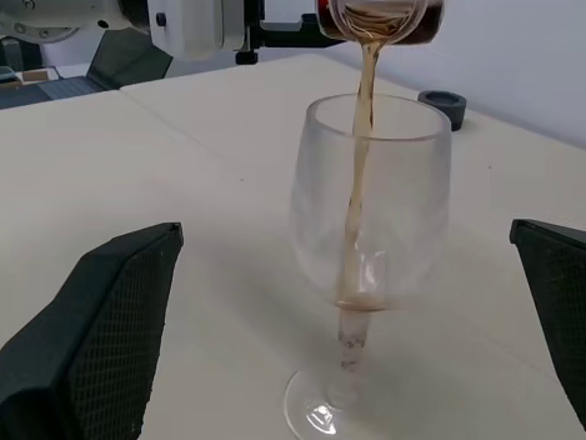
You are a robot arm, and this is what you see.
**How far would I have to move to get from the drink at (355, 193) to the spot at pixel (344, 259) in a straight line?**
3.2 cm

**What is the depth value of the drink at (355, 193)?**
18.9 cm

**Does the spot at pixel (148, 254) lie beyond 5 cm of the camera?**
yes

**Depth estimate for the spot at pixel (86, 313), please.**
6.5 cm

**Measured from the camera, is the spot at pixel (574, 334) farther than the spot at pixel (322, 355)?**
no

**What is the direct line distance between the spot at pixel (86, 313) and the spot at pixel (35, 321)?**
0.7 cm

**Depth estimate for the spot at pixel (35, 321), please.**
6.5 cm

